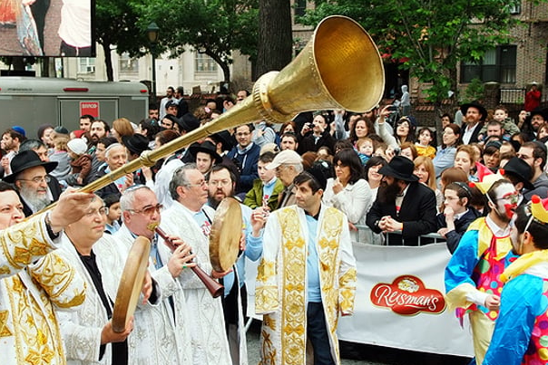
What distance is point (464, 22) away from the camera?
1500 cm

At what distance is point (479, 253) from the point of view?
5.15 m

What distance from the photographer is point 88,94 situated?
16690 mm

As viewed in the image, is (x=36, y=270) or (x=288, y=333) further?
(x=288, y=333)

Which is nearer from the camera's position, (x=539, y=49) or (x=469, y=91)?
(x=469, y=91)

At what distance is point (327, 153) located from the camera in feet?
33.7

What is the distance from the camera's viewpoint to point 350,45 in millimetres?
2655

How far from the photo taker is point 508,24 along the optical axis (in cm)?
1692

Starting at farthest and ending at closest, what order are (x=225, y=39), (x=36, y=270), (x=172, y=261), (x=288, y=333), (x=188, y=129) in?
1. (x=225, y=39)
2. (x=188, y=129)
3. (x=288, y=333)
4. (x=172, y=261)
5. (x=36, y=270)

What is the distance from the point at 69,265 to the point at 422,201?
13.7ft

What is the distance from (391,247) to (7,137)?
20.4ft

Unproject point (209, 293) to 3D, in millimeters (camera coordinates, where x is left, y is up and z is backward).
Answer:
(441, -759, -5577)

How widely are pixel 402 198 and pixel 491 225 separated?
218 centimetres

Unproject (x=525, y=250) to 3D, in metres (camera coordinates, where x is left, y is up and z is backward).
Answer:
(-1.27, -0.34, -4.15)

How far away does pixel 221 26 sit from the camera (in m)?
31.9

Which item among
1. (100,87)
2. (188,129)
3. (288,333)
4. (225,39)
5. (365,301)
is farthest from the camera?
(225,39)

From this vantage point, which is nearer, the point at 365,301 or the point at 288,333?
the point at 288,333

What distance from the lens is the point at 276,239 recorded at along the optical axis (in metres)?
6.10

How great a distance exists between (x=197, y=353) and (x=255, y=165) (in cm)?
486

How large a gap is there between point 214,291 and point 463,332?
2.84 m

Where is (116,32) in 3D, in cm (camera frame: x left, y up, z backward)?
(661, 632, -3474)

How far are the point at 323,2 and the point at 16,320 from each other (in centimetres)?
1783

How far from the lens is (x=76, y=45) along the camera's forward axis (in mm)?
19497
